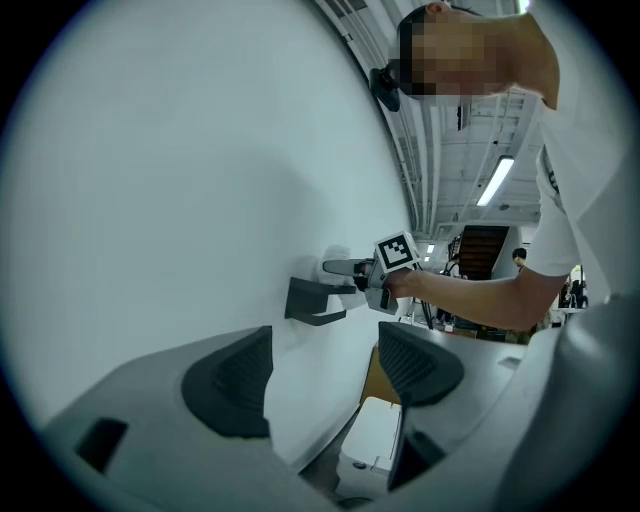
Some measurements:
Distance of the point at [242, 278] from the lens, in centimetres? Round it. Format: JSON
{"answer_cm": 25}
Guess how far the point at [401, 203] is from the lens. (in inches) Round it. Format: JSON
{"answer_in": 74}
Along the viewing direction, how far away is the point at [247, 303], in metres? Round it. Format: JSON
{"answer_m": 0.25}
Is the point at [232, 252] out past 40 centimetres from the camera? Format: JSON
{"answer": false}
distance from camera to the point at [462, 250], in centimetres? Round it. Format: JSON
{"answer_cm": 335}
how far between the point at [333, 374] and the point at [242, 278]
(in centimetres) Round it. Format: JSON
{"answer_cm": 57}
